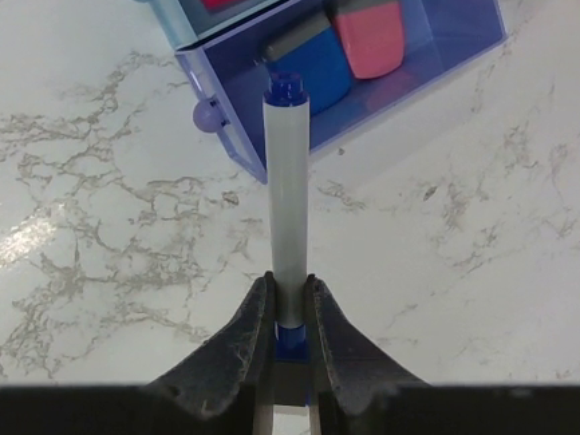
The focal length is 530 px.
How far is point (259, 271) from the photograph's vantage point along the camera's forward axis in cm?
36.4

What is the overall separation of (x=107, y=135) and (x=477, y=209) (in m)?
0.28

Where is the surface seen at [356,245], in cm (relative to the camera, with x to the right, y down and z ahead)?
(4.9, 2.1, 38.3)

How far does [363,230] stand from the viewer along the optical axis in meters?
0.38

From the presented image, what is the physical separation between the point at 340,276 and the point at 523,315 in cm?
18.4

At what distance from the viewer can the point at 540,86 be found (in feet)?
1.31

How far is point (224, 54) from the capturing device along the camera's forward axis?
317mm

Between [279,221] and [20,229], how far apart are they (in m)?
0.23

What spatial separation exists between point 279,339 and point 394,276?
270mm

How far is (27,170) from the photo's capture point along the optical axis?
0.30 m

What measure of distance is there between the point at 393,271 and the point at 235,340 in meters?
0.31

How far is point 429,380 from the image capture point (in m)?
0.44

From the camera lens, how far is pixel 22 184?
304 mm

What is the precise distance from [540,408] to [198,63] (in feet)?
0.79

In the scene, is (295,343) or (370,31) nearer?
(295,343)

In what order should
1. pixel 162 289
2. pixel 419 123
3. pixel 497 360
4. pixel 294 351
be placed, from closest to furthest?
1. pixel 294 351
2. pixel 162 289
3. pixel 419 123
4. pixel 497 360

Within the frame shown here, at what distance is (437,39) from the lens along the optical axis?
1.162 feet

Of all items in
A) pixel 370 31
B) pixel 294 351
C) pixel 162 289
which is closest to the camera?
pixel 294 351

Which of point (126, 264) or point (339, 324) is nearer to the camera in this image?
point (339, 324)

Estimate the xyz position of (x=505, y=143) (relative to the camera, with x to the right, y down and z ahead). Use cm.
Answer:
(16.7, -5.7, 40.3)

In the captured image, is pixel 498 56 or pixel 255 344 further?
pixel 498 56

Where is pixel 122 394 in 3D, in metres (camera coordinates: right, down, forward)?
(-0.011, 0.012, 0.035)

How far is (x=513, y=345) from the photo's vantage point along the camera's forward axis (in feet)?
1.50
